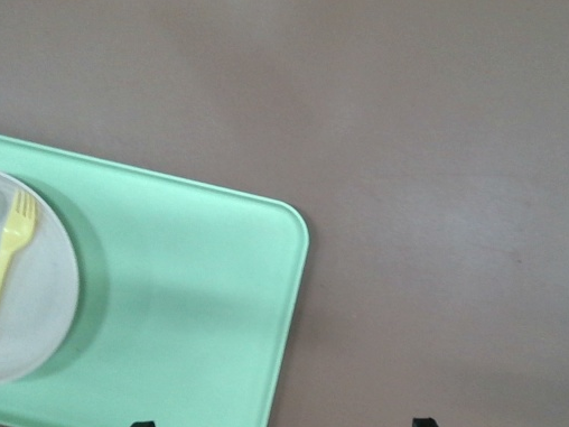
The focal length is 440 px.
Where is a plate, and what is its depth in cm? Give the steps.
Pixel: (38, 298)
Opposite edges: (15, 179), (15, 378)
Span in the image = 378 - 179 = 199 px
Physical span: about 18.1 cm
Distance = focal length * physical span / span in the image = 440 * 18.1 / 199 = 40.0 cm
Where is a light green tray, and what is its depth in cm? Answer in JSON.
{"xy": [193, 265], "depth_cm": 39.5}
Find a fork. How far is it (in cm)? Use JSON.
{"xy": [18, 229], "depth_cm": 38.6}
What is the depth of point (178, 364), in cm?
40.3
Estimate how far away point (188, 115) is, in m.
0.39
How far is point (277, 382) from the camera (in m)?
0.41
